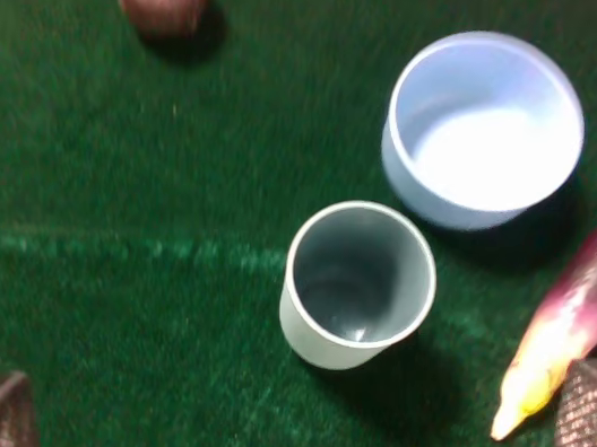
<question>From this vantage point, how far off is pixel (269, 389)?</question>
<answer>About 40.4 centimeters.</answer>
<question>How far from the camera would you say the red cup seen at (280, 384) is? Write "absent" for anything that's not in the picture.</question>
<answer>absent</answer>
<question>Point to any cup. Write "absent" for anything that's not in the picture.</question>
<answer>(358, 286)</answer>
